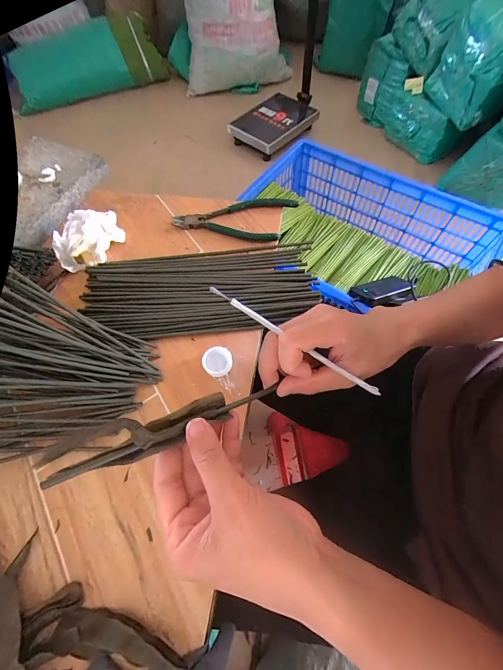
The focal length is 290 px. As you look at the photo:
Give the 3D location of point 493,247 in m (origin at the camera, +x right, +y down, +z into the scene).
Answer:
(0.631, -0.227, 0.752)

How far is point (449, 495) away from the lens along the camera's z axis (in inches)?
11.77

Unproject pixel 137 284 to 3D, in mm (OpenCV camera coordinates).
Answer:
(-148, -66, 374)

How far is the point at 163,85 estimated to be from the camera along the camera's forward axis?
1.572m

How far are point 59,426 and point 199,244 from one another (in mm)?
277

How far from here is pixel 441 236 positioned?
837mm

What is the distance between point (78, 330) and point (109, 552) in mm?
216

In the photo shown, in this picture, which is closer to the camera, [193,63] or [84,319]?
[84,319]

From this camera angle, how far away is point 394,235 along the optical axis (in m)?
0.938

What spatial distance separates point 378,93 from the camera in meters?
1.379

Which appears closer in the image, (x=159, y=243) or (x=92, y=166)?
(x=159, y=243)

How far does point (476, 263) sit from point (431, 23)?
3.080 feet

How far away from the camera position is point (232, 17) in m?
1.470

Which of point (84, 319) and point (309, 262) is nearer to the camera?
point (84, 319)

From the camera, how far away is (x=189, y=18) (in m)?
1.535

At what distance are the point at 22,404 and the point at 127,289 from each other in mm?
167

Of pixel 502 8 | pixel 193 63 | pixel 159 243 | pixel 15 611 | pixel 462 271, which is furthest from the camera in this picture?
pixel 193 63

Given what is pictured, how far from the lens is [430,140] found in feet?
4.020

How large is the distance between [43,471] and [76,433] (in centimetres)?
4.7

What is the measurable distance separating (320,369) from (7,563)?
319mm

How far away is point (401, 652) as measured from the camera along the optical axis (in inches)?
6.25

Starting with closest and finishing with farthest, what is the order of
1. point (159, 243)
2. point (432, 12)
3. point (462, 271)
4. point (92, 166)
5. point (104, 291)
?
point (104, 291) → point (159, 243) → point (92, 166) → point (462, 271) → point (432, 12)

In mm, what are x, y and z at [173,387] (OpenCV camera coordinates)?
(-87, 59, 322)
